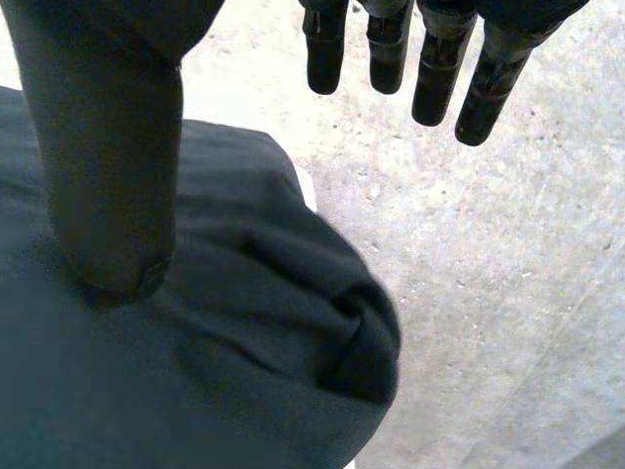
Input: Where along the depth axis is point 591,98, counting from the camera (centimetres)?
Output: Estimated at 53 centimetres.
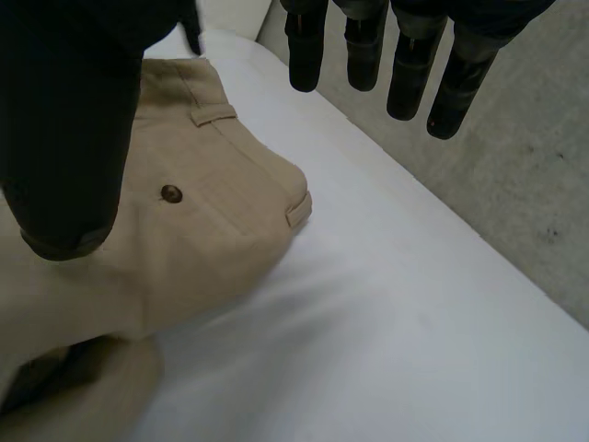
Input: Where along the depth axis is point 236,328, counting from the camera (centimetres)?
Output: Estimated at 23 centimetres.
